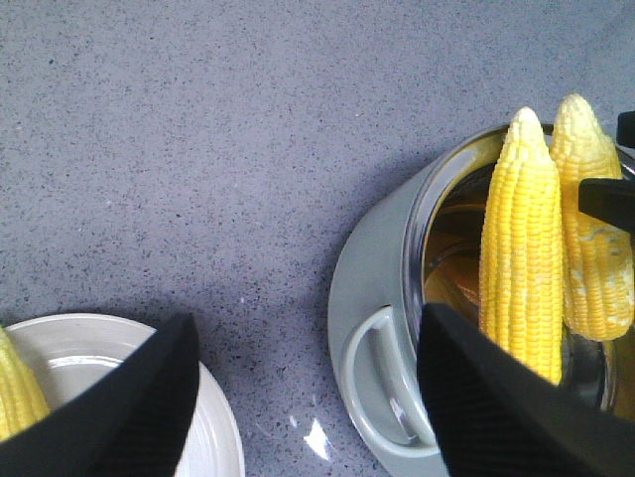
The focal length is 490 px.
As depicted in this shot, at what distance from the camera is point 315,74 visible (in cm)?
46.2

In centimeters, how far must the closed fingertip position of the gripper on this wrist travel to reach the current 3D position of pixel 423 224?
16.7

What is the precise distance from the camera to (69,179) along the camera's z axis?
356 millimetres

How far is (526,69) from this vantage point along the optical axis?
555 mm

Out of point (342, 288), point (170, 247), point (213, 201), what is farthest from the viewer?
point (213, 201)

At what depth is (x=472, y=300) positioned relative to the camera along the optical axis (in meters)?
0.395

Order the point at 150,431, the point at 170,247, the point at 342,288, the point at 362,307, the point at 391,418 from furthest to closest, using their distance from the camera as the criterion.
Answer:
the point at 170,247
the point at 342,288
the point at 362,307
the point at 391,418
the point at 150,431

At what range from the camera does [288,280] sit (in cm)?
37.7

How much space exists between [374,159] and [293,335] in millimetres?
177

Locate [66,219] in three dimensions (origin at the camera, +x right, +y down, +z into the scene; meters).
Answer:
(-0.166, 0.001, 0.344)

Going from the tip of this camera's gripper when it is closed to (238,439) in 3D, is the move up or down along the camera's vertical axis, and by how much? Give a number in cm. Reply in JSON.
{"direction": "down", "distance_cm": 10.4}

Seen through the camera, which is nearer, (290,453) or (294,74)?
(290,453)

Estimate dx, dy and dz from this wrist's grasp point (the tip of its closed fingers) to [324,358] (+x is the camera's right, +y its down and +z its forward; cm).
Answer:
(1.4, 7.3, 24.2)

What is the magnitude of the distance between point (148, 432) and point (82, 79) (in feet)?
1.214

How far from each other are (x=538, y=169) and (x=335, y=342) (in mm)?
163

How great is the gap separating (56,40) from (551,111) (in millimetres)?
489

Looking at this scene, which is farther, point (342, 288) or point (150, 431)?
point (342, 288)

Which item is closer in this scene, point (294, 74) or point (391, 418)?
point (391, 418)

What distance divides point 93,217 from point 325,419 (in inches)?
8.56

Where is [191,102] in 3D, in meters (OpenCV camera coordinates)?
(-0.095, -0.096, 0.411)

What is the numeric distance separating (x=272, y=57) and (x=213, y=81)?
65 millimetres

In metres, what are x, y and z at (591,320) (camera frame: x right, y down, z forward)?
(0.196, 0.070, 0.340)

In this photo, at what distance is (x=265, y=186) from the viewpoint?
402 millimetres

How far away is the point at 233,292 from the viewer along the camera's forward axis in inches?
14.17

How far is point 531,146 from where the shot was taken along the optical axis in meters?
0.291

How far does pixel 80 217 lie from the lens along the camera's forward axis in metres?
0.347

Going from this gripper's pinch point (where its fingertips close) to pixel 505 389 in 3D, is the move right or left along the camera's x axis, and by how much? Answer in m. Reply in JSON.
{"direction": "right", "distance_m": 0.032}
